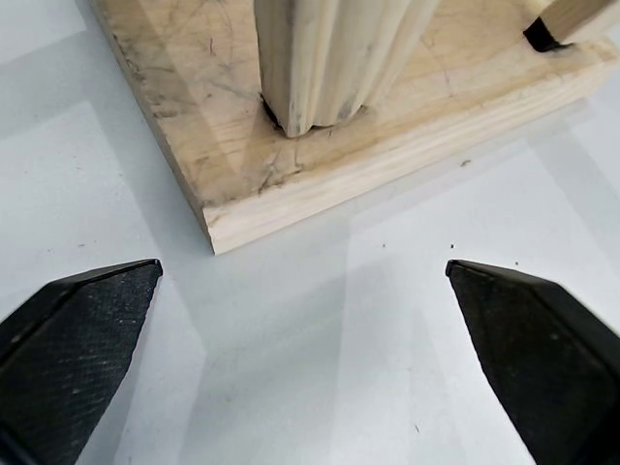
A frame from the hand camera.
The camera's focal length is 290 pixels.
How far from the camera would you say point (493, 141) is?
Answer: It's about 6.3 in away.
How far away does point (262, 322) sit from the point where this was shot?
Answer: Roughly 4.2 in from the viewpoint.
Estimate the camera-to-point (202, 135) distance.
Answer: Its depth is about 3.7 in.
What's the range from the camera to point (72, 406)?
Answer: About 2.5 in from the camera.
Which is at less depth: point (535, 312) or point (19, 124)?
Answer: Point (535, 312) is in front.
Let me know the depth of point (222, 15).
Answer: The camera is 4.5 in from point (222, 15).
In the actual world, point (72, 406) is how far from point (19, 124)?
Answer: Looks like 4.5 in.
